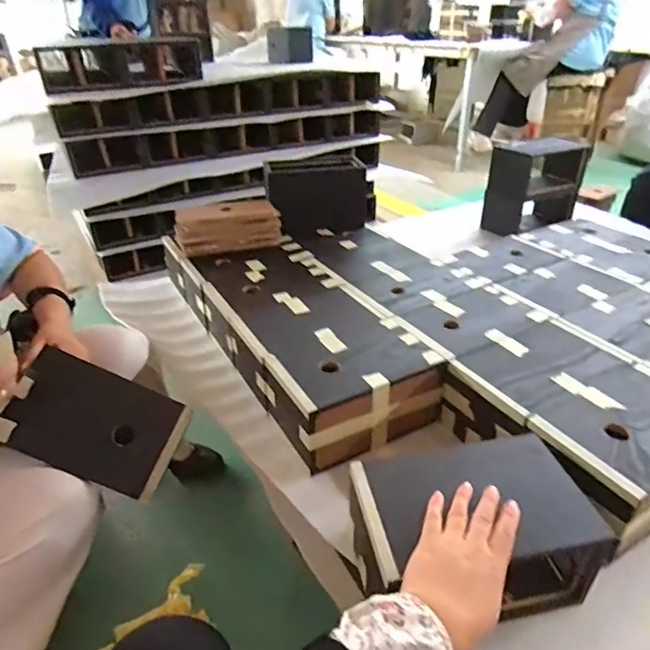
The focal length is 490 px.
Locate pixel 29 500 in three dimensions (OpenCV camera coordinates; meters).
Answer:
(-0.359, 0.213, 0.594)

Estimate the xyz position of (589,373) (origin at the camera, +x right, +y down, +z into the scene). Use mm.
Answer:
(348, 64, 645)

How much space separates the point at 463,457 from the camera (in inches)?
20.20

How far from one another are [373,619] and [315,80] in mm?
1743

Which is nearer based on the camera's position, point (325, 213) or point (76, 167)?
point (325, 213)

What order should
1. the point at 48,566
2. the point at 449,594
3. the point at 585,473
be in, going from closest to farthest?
the point at 449,594 → the point at 585,473 → the point at 48,566

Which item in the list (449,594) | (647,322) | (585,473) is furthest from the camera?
(647,322)

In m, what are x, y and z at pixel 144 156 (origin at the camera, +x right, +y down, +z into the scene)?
(-0.576, -0.540, 1.565)

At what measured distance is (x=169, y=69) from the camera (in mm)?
1718

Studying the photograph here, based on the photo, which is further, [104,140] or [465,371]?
[104,140]

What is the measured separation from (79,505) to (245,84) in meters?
1.431

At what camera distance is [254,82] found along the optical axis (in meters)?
1.624

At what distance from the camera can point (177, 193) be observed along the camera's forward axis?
160.3cm

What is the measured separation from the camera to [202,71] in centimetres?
148.9

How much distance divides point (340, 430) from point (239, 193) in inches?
49.36

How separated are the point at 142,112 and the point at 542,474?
1.476 m

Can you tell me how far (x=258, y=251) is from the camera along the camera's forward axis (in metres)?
1.024

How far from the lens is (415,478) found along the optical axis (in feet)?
1.606

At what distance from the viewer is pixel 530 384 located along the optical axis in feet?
2.071

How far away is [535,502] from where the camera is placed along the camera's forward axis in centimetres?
47.4

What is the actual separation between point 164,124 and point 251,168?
315mm

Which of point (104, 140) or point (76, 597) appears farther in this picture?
point (104, 140)

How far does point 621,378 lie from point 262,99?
147.8cm
